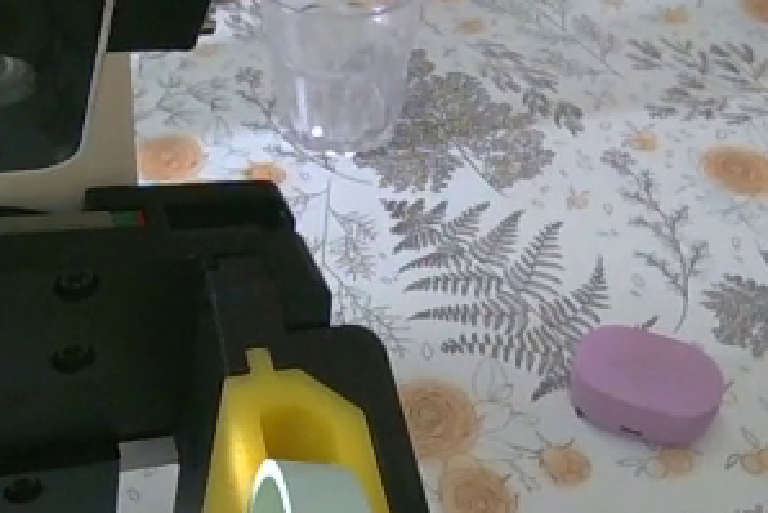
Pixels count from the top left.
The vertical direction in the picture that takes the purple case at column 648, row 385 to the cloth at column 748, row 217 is up.
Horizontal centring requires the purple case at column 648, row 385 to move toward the left.
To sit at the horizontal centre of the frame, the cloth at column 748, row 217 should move left.
